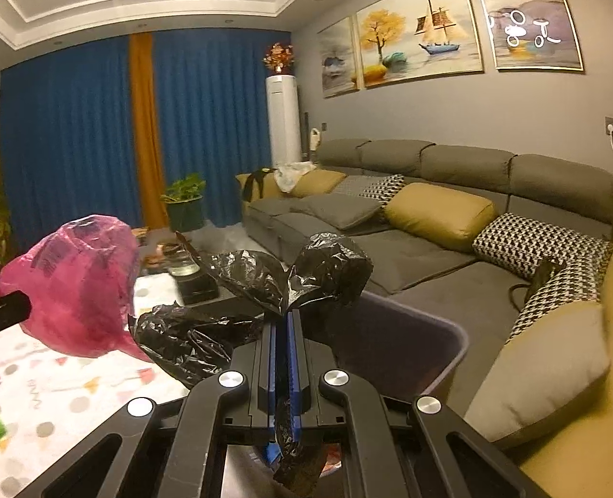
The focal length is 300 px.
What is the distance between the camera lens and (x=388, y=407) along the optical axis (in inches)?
2.98

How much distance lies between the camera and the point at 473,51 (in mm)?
1344

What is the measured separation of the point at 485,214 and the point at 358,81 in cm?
178.2

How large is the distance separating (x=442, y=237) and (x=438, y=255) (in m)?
0.108

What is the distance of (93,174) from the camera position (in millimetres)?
2484

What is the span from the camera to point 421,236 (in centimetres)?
154.3

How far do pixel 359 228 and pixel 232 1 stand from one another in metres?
2.796

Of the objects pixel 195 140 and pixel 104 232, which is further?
pixel 195 140

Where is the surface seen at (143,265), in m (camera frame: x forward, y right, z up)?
(1.237, -0.753, -0.078)

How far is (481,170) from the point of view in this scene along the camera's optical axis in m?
1.414

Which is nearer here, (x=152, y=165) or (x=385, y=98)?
(x=385, y=98)

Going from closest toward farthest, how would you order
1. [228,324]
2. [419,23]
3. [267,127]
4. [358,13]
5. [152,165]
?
[228,324]
[419,23]
[358,13]
[152,165]
[267,127]

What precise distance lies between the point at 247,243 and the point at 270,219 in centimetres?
68.7

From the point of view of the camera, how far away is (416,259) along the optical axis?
130.3 cm

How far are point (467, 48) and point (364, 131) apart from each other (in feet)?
4.178

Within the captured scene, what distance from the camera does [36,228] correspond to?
7.346 ft

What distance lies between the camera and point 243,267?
136mm

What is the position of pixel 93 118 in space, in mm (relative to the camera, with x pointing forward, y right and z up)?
(2312, -2205, 1394)

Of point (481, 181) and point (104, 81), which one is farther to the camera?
point (104, 81)

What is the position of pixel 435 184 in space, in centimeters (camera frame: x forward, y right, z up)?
(174.9, 83.0, 40.8)

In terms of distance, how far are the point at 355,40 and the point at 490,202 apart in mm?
1953

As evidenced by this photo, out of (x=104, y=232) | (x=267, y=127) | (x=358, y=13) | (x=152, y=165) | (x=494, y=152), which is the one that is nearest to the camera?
(x=104, y=232)

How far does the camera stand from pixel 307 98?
10.431 feet
